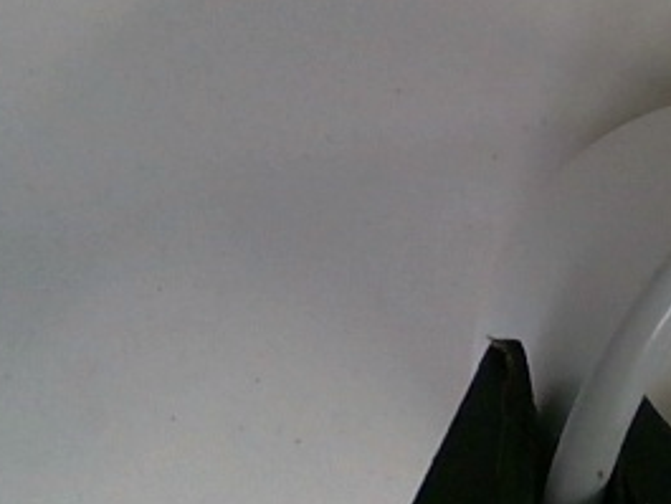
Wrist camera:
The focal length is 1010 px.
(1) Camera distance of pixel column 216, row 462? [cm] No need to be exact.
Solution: It's 18 cm away.
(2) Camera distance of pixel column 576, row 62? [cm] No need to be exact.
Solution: It's 17 cm away.
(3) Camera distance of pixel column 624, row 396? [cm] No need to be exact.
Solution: It's 8 cm away.
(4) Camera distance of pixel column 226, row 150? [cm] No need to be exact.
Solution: It's 18 cm away.
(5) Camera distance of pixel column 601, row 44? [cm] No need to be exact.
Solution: It's 17 cm away.
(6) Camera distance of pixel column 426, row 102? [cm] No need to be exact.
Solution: It's 17 cm away.
